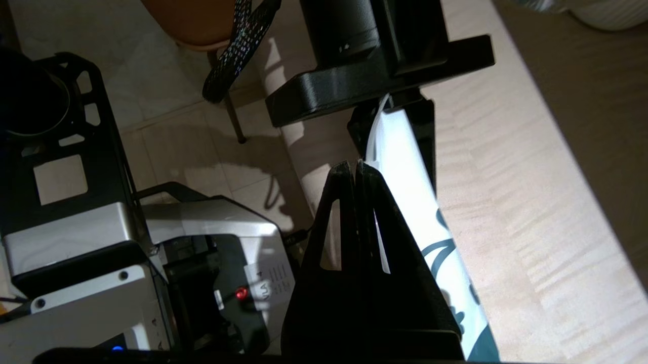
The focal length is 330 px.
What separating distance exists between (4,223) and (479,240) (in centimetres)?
55.0

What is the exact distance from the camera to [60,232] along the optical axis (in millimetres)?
408

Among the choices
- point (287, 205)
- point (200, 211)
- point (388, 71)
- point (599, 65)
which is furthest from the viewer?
point (287, 205)

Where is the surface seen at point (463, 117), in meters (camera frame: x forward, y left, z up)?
(0.273, -0.115, 0.055)

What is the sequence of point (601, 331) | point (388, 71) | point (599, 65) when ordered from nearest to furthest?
point (388, 71)
point (601, 331)
point (599, 65)

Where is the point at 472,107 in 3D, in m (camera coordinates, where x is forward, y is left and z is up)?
(0.275, -0.124, 0.063)

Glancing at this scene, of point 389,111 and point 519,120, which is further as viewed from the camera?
point 519,120

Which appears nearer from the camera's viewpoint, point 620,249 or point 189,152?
point 620,249

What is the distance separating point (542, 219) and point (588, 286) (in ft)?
0.199

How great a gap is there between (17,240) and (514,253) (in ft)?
1.815

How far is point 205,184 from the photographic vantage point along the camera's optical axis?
1.062 m

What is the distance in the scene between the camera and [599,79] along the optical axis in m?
0.285

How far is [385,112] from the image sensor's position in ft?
0.497

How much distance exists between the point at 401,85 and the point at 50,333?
0.286m

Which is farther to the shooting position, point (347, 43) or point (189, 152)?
point (189, 152)

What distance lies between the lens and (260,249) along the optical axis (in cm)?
76.0

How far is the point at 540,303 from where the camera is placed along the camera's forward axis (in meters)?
0.246

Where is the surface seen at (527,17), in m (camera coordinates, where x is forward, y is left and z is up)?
(0.295, -0.184, 0.150)

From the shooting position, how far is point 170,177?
3.478 feet

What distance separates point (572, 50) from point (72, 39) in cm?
149.4

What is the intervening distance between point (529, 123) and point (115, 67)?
51.74 inches

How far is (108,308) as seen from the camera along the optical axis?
31.4cm

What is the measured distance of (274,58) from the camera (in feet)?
0.946
